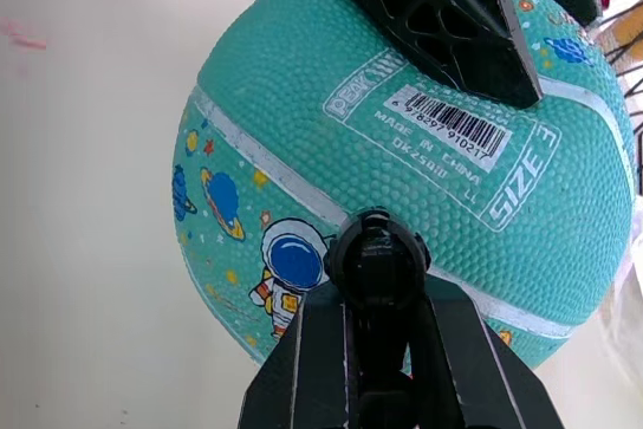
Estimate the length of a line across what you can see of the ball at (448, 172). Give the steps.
True size ≈ 12.9 cm
Edge pixels: (173, 172), (634, 172)
Size in pixels = 634 - 173 = 461 px
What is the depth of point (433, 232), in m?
0.101
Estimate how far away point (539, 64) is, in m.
0.115
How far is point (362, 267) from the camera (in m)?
0.081
